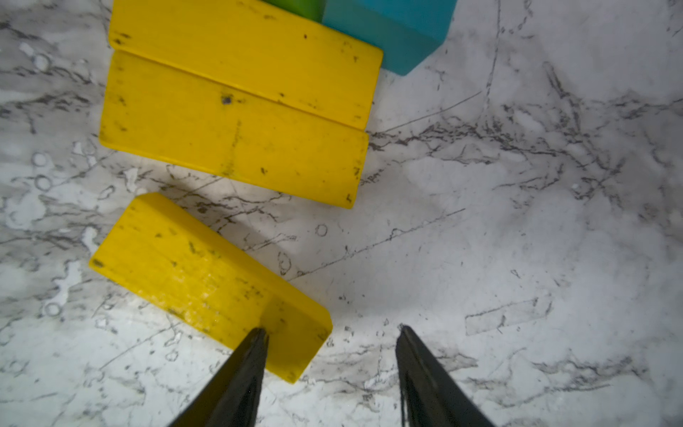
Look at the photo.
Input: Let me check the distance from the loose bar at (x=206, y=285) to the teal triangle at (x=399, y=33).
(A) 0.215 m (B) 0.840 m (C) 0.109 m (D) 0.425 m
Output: (C) 0.109 m
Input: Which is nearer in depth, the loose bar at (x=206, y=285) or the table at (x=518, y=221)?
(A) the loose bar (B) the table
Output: (A) the loose bar
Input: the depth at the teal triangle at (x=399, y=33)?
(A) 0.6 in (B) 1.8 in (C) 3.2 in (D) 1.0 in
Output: (C) 3.2 in
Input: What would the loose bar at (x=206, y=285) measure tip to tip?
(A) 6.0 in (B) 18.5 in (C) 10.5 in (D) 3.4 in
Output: (D) 3.4 in
